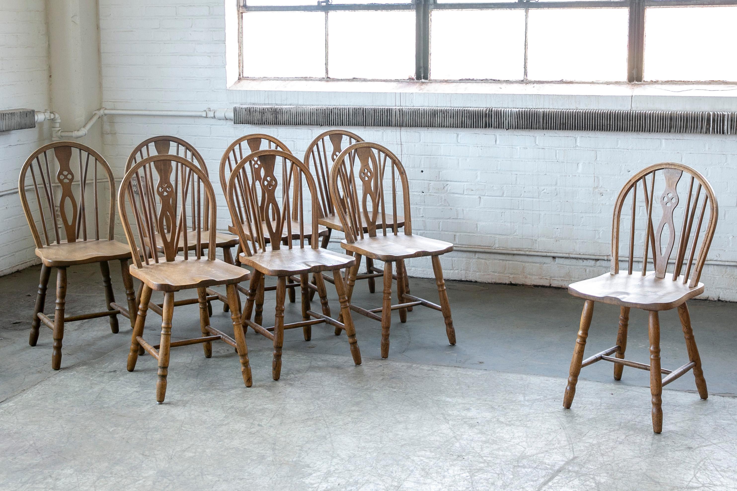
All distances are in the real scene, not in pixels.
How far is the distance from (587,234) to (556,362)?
4.06 ft

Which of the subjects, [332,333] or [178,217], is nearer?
[332,333]

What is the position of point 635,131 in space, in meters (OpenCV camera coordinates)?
(1.40, -0.60, 4.02)

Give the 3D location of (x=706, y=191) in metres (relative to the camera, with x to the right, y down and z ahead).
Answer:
(1.25, -0.20, 2.85)

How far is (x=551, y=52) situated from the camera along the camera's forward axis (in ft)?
14.2

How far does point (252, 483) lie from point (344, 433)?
1.35 ft

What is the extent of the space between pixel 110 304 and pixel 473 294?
1.89 m

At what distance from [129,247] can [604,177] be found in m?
2.47

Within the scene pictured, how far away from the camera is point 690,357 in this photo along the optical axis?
2768mm

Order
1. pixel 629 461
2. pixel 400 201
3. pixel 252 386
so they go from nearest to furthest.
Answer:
pixel 629 461 < pixel 252 386 < pixel 400 201

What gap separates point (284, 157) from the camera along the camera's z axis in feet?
10.4

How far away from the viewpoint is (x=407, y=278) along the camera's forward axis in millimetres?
4082

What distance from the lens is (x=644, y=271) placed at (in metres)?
2.88

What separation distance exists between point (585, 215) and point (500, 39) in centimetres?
112

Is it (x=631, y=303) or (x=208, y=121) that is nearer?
(x=631, y=303)

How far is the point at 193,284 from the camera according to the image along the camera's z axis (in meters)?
2.79

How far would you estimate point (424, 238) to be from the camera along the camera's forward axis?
11.6 ft

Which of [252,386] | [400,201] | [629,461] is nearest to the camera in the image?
[629,461]

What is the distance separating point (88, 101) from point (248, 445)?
10.3 feet

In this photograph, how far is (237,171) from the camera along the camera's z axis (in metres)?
3.11

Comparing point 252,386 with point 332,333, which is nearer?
point 252,386

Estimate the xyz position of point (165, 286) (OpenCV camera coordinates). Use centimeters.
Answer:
(-73, 15, 275)

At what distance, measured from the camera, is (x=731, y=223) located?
3.97m
